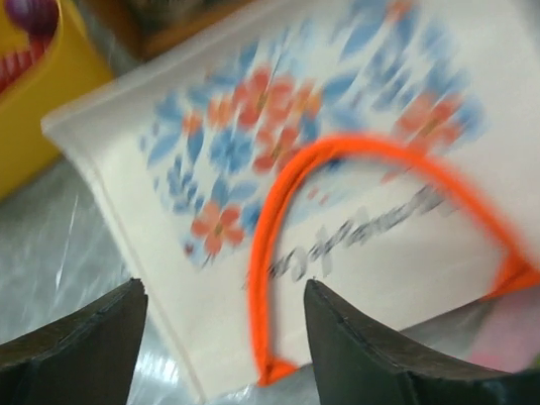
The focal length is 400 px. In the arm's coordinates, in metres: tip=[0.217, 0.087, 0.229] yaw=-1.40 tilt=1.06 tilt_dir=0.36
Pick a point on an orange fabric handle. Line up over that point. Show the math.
Orange fabric handle: at (518, 275)
Going straight down, the gripper lands at: (299, 296)
Error right in the picture ≈ 0.145 m
Error up in the picture ≈ 0.013 m
Picture right, in the arm's axes = (cos(yaw), sin(yaw)) = (cos(-1.40), sin(-1.40)) = (0.170, -0.985)
Picture up, in the arm's axes = (-sin(yaw), cos(yaw)) = (0.985, 0.170)
Move = error right × picture right + error up × picture up = 0.145 × (0.170, -0.985) + 0.013 × (0.985, 0.170) = (0.037, -0.141) m
New position = tip + move = (0.217, 0.087) + (0.037, -0.141) = (0.254, -0.054) m
Length of the move = √(0.037² + (-0.141)²) = 0.146 m
Already lined up (within 0.02 m)? 0.146 ≥ 0.02, so no
